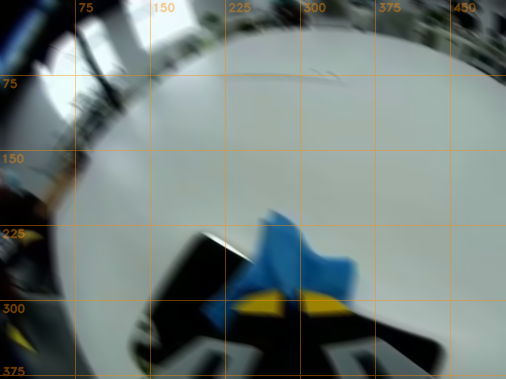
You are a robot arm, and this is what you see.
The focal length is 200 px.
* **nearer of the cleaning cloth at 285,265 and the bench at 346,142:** The cleaning cloth.
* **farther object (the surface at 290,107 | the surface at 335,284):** The surface at 290,107.
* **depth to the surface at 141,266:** 17.9 cm.
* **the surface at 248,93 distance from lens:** 31.9 cm.
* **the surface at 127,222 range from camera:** 22.5 cm.
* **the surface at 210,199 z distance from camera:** 20.0 cm.
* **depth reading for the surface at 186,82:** 49.4 cm.
